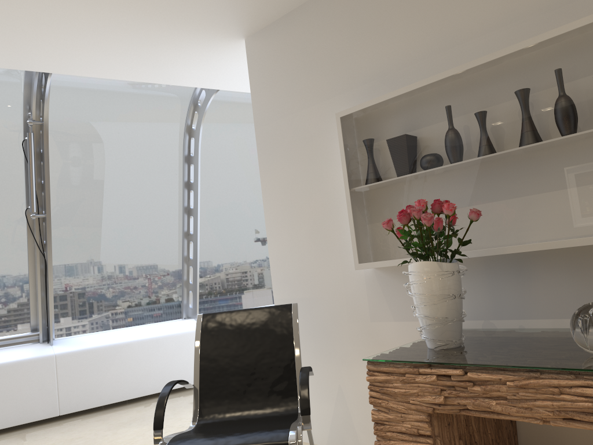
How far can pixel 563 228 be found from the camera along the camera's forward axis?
216 cm

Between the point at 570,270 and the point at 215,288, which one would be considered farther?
the point at 215,288

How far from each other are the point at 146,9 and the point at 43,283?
3213 mm

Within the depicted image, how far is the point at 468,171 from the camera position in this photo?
245cm

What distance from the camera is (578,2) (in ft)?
7.42

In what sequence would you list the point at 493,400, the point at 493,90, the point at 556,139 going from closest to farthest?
the point at 493,400 < the point at 556,139 < the point at 493,90

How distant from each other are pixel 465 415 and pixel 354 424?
1.17 meters

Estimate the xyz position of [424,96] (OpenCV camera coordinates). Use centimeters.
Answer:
(65, -64, 261)

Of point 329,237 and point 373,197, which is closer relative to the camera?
point 373,197

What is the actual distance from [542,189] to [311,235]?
1.54 m

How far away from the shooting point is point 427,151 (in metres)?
2.60

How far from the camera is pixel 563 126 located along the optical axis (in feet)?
7.08

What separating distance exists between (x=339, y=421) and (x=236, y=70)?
9.55ft

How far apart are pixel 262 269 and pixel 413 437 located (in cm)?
475

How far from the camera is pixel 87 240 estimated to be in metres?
5.42

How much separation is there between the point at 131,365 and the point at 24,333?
1081 mm

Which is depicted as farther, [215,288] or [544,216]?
[215,288]

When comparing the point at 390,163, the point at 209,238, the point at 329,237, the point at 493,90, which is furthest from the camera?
the point at 209,238

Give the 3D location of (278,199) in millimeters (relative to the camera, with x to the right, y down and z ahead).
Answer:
(-124, -160, 3603)

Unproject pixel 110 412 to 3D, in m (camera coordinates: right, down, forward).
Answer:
(-1.80, 1.84, 4.98)

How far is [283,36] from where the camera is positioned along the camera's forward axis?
3548mm

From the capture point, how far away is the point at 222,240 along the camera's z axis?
629cm

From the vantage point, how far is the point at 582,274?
2.27 meters
